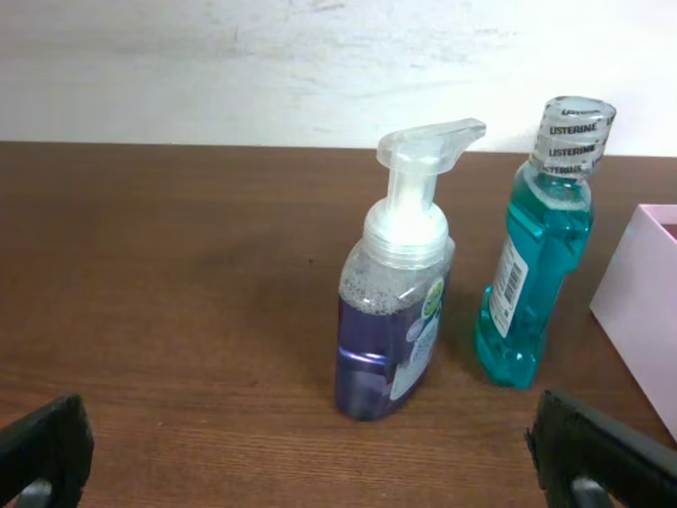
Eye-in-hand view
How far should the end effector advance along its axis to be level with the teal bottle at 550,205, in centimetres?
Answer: about 14.7 centimetres
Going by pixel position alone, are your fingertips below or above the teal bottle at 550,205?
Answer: below
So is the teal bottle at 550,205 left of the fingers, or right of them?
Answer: right
